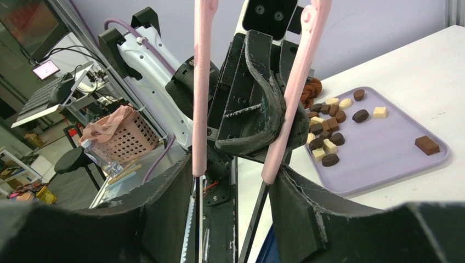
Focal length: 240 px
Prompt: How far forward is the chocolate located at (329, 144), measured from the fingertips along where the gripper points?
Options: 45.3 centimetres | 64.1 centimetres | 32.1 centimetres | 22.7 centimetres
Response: 22.7 centimetres

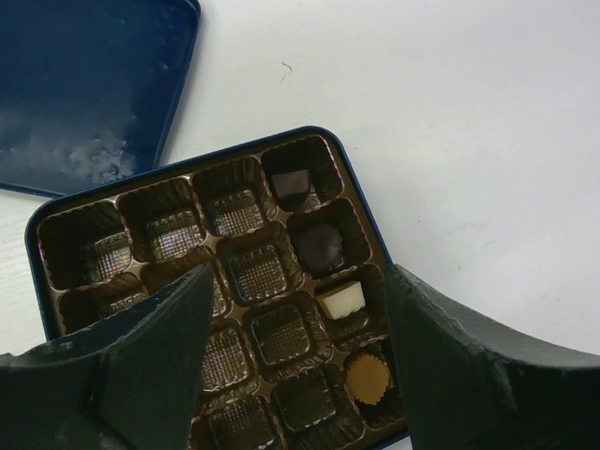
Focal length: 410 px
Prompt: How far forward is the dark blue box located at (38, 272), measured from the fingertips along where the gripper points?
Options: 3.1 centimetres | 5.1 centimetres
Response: 3.1 centimetres

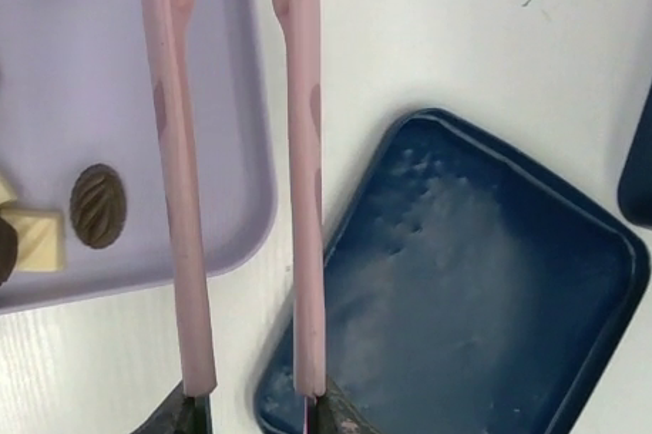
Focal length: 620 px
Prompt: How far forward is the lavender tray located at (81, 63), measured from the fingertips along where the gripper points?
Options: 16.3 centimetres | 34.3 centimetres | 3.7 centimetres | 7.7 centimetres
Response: 16.3 centimetres

